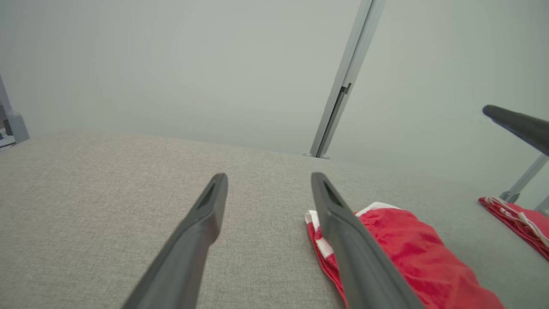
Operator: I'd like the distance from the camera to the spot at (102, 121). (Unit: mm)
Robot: around 649 mm
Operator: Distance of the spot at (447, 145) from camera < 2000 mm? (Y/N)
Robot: Y
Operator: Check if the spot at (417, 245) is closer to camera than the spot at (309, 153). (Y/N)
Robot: Y
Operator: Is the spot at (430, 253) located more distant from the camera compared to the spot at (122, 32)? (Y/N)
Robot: N
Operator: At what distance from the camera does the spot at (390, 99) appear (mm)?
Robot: around 708 mm
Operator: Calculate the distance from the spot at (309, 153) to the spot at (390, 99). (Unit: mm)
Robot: around 331 mm
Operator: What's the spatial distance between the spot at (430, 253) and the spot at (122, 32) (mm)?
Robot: around 781 mm
